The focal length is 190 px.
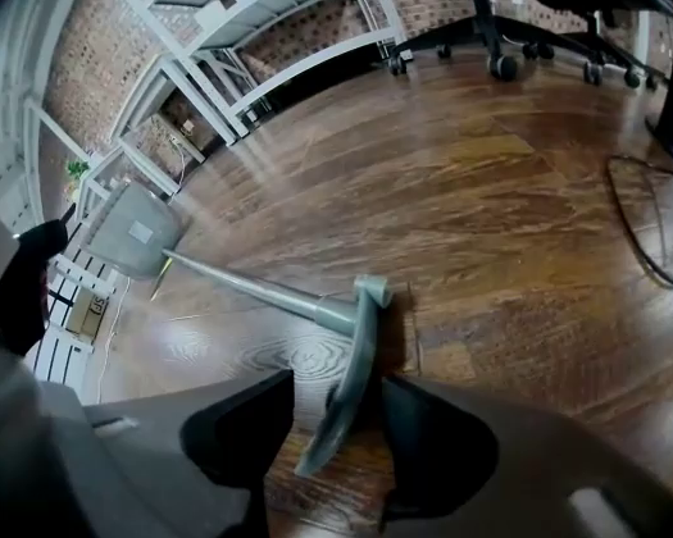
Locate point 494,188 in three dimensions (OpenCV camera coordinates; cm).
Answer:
(13.9, -7.2, 13.6)

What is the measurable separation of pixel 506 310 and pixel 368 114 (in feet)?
1.385

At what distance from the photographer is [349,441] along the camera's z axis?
89 mm

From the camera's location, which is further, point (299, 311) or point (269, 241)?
point (269, 241)

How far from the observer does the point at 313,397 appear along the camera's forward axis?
11.5 centimetres

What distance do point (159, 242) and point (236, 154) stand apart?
0.523 meters

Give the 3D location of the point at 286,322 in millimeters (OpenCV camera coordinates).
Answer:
(-42, 45, 157)

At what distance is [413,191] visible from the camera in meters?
0.173

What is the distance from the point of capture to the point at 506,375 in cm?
7.6

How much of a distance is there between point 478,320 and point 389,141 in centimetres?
25.8

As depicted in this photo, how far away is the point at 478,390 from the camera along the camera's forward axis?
7.9 cm

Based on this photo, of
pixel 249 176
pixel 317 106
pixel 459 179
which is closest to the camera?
pixel 459 179

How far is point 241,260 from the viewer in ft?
0.775

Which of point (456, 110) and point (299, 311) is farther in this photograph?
point (456, 110)

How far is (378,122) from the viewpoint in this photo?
0.967 feet

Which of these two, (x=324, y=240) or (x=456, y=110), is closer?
(x=324, y=240)

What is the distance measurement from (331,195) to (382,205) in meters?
0.073

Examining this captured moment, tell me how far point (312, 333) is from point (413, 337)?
0.240 feet

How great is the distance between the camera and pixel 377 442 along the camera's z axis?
84mm

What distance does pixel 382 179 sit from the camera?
20.1 cm

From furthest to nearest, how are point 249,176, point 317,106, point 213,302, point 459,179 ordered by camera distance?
point 317,106, point 249,176, point 213,302, point 459,179

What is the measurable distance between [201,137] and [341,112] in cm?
185.0

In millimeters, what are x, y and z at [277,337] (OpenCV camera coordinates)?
(-49, 57, 152)
